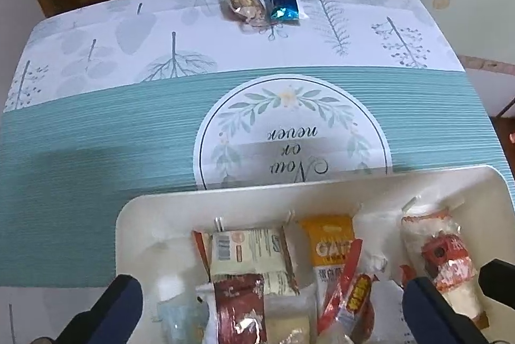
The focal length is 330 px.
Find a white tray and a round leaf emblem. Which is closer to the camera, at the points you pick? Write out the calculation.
White tray: pixel (135, 232), depth ≈ 21.9 cm
Round leaf emblem: pixel (292, 132), depth ≈ 33.2 cm
Depths: 21.9 < 33.2
Closer: white tray
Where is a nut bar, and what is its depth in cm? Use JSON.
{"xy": [241, 6], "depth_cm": 36.5}
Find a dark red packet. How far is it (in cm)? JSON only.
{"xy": [241, 325], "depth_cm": 21.7}
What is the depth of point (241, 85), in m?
0.351
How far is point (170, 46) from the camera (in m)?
0.370
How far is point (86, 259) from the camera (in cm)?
27.2
